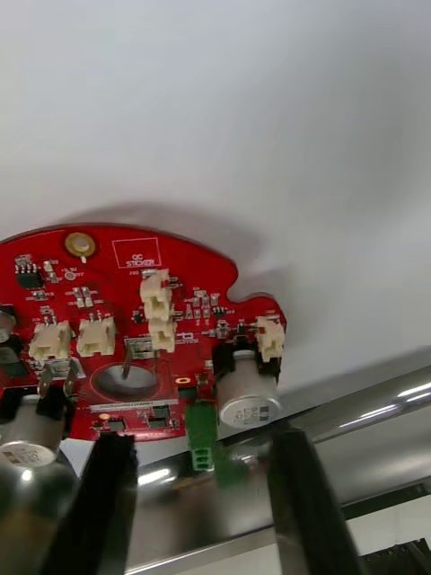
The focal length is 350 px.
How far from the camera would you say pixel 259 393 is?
3.60 inches

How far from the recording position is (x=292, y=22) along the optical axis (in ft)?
0.239

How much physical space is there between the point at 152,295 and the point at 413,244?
0.256 ft

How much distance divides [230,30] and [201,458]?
0.116 metres

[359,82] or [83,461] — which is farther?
[83,461]

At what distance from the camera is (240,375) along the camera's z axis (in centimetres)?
9.5

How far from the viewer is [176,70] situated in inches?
2.93

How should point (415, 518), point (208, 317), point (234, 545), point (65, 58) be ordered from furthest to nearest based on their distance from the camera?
point (415, 518) → point (234, 545) → point (208, 317) → point (65, 58)

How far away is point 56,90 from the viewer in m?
0.073

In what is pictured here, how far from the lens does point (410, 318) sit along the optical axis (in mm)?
117

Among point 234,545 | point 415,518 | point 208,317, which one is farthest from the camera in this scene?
point 415,518

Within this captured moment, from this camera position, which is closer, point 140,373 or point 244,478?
point 140,373

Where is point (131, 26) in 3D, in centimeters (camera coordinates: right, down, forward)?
(-1.5, -5.1, 7.0)

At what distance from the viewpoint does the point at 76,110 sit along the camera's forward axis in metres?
0.076

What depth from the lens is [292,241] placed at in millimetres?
97

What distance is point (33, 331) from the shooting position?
0.282 feet

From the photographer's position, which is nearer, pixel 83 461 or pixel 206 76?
pixel 206 76

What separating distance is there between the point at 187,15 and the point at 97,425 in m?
0.117

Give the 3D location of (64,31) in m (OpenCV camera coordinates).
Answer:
(-0.028, -0.049, 0.069)

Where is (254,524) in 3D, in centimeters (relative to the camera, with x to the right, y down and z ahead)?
(1.6, 8.3, 11.8)

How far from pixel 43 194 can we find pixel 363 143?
7.9cm

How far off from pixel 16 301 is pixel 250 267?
60 mm

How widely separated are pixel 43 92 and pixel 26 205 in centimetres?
2.5
